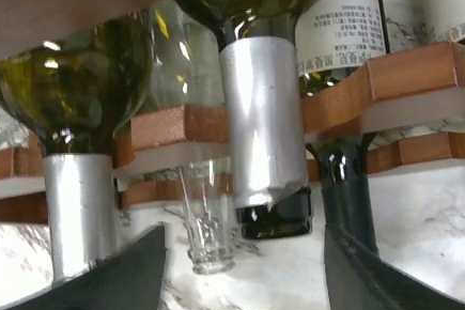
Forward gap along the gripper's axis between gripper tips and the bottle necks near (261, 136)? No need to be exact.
Looks like 2 centimetres.
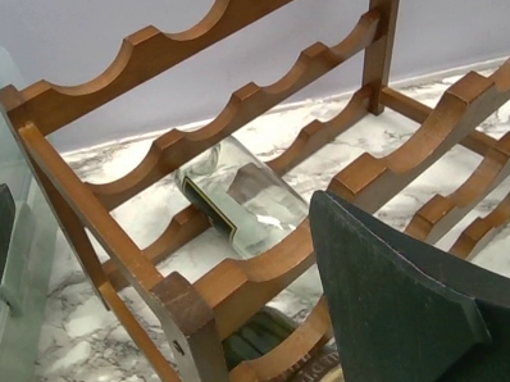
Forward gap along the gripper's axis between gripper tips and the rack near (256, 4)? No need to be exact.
Looks like 29 centimetres.
